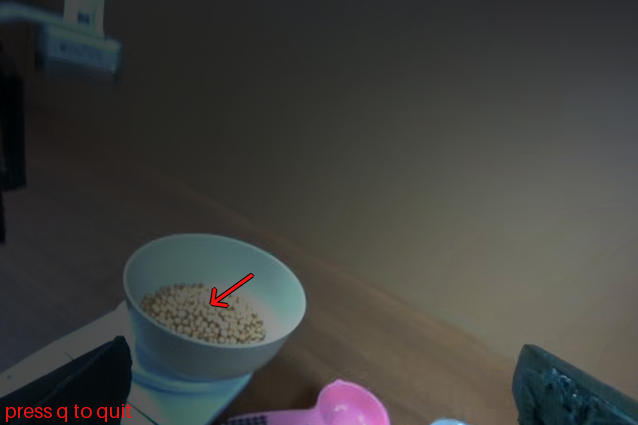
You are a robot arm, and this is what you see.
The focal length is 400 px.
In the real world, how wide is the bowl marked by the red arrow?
about 15.6 cm
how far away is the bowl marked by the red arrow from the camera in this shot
about 40.3 cm
